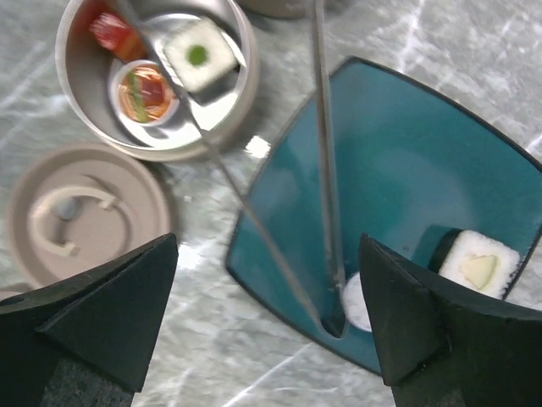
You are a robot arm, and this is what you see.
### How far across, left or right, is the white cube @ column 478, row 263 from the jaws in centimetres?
For the white cube @ column 478, row 263: 13.2 centimetres to the right.

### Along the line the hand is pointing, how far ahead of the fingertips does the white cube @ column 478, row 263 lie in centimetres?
About 2.3 centimetres, forward only.

